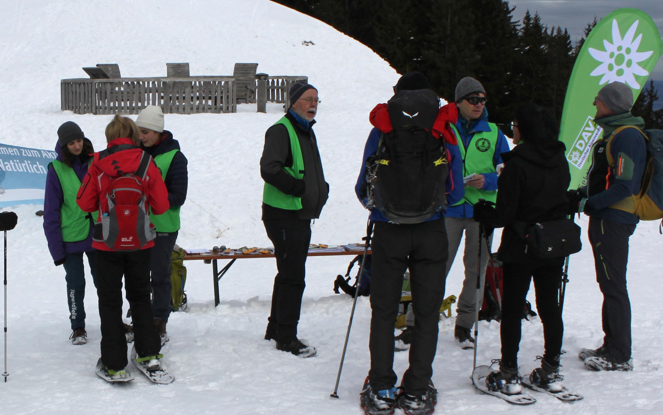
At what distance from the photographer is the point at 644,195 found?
465 cm

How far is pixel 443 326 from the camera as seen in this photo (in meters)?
5.73

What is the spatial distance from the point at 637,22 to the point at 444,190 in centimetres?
608

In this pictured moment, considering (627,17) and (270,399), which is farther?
(627,17)

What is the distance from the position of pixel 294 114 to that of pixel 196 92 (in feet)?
36.3

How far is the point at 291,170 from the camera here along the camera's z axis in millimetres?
4901

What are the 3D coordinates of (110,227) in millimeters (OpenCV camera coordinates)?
(-1434, 128, 4129)

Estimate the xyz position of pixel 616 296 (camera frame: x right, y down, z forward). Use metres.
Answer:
(2.01, 0.63, 4.66)

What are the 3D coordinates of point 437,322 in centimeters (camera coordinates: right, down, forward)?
(64, 70, 398)

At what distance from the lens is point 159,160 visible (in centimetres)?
503

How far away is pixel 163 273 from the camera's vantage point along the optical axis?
5.24 meters

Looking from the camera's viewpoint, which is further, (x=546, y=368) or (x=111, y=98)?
(x=111, y=98)

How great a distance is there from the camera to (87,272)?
8.88m

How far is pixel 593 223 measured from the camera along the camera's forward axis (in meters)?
4.79

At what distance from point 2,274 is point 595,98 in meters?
7.48

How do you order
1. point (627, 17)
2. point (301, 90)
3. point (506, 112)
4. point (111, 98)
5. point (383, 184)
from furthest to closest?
point (506, 112) > point (111, 98) > point (627, 17) > point (301, 90) > point (383, 184)

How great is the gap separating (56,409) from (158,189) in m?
1.53

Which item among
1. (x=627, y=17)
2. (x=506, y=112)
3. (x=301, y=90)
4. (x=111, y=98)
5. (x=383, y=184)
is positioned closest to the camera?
(x=383, y=184)

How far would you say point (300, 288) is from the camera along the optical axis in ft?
16.7

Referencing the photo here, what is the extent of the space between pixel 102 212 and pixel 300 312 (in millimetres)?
2569

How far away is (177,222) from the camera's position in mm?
5224

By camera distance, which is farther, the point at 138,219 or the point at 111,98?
the point at 111,98

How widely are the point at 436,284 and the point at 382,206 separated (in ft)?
1.91
